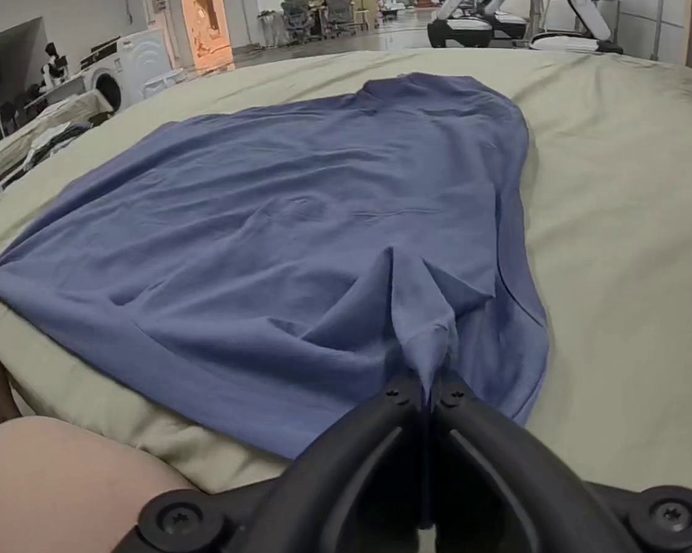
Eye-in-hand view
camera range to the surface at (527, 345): 143 mm
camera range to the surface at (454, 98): 409 mm
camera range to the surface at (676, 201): 192 mm
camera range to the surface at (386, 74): 626 mm
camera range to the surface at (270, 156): 357 mm
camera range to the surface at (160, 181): 372 mm
